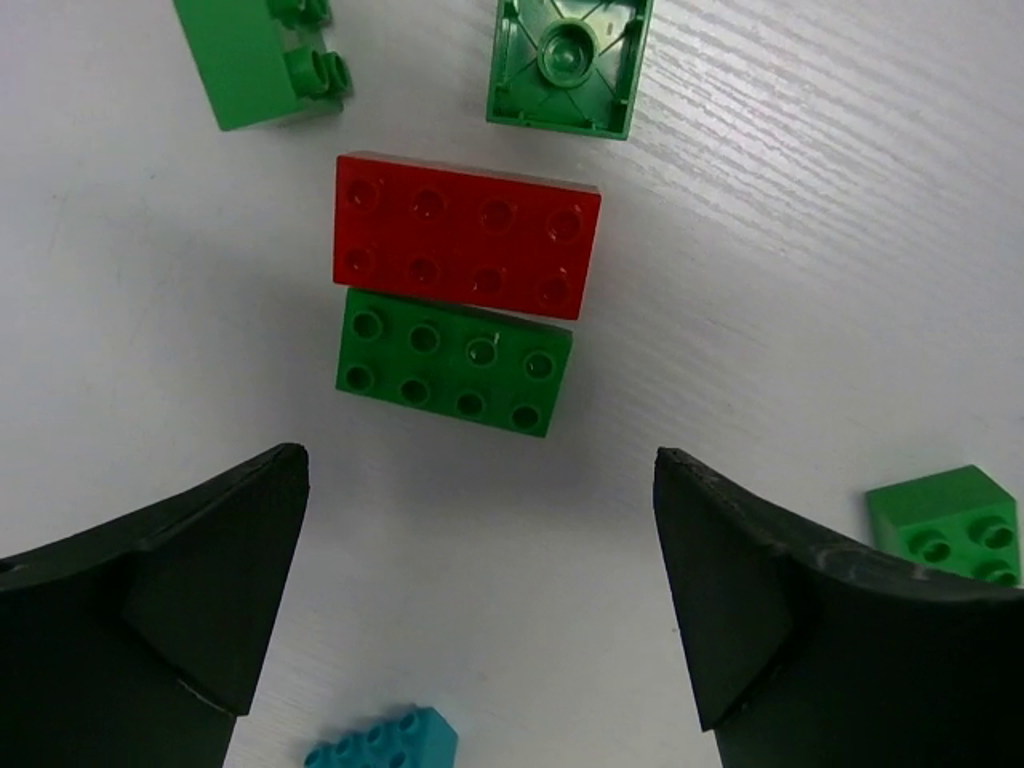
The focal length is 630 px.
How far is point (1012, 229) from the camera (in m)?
0.159
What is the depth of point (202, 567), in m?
0.099
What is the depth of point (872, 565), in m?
0.078
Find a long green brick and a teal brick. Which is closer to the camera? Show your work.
Long green brick: pixel (452, 362), depth ≈ 17.5 cm
Teal brick: pixel (381, 741), depth ≈ 24.0 cm
Depths: 17.5 < 24.0
Answer: long green brick
